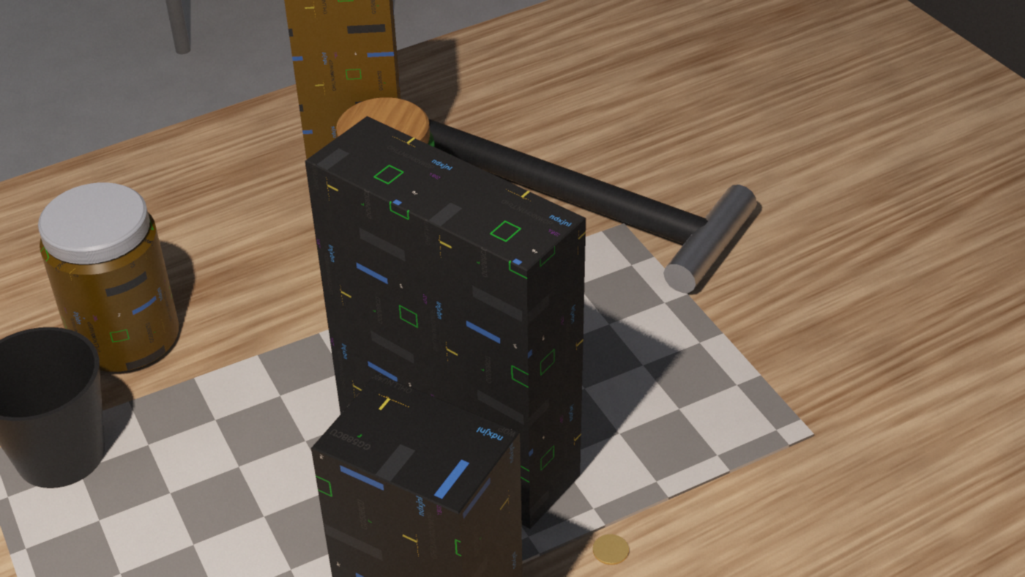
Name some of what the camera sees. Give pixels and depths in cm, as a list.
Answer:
- coin [610,549]: 94.6 cm
- hammer [613,202]: 116.8 cm

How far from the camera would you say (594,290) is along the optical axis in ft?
3.689

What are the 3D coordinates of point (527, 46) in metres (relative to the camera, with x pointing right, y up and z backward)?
(0.014, 0.225, -1.374)

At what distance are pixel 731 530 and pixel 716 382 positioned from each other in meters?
0.129

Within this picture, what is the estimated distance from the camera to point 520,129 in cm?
128.0

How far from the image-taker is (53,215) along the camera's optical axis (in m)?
1.016

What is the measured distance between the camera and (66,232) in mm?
1002

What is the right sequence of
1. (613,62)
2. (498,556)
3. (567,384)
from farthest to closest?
(613,62), (567,384), (498,556)

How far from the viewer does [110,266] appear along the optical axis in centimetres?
100.3

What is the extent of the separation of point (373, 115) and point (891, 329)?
0.417 meters

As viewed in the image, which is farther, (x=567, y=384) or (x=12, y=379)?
(x=12, y=379)

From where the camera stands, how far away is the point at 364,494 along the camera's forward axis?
795mm

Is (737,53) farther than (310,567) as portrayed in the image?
Yes

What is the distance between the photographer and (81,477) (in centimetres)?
99.3

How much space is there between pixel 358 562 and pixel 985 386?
0.478m

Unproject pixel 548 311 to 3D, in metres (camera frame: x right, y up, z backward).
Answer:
(0.020, -0.013, -0.846)

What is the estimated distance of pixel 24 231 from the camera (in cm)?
119.1

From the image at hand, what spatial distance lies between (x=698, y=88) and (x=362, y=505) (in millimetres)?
645
